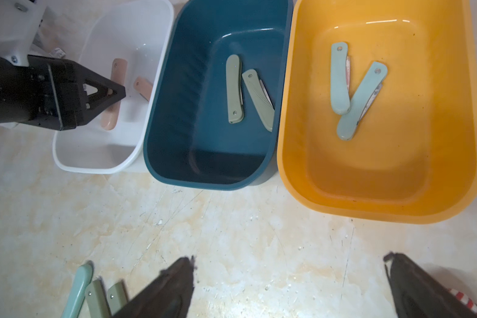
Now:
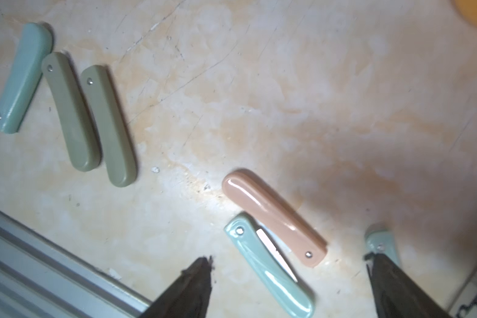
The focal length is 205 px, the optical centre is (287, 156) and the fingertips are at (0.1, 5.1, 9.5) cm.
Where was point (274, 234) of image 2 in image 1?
out of view
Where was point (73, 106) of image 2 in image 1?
[100, 316]
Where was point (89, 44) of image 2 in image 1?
[112, 267]
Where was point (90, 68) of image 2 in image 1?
[112, 285]
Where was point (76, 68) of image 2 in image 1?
[104, 286]
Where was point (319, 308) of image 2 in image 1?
out of view
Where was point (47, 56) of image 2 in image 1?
[88, 284]
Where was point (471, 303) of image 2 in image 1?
out of view
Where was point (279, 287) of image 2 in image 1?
out of view
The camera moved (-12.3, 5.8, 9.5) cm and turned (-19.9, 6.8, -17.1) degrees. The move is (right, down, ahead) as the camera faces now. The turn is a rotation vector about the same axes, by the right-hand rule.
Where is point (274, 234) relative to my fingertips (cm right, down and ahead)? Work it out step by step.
In image 1: out of view, so can't triangulate
Estimated depth ≈ 17.5 cm
Right of the camera ≈ -1.2 cm
Down from the camera ≈ 6.2 cm
Offset = (right, down, depth) - fingertips = (-1.2, 6.2, 17.5) - (0.1, 5.1, 9.5) = (-1.3, 1.1, 8.0) cm
If I closed now, would that point be between the fingertips? no
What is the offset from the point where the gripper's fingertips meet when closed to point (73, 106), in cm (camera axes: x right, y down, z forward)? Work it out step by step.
In image 1: (100, 316)
Lens distortion: small, but non-square pixels can throw off triangulation
Estimated depth ≈ 18.0 cm
Right of the camera ≈ -18.9 cm
Down from the camera ≈ -4.1 cm
Offset = (right, down, depth) - fingertips = (-18.9, -4.1, 18.0) - (0.1, 5.1, 9.5) = (-19.0, -9.2, 8.5) cm
If I closed now, would that point be between the fingertips? no
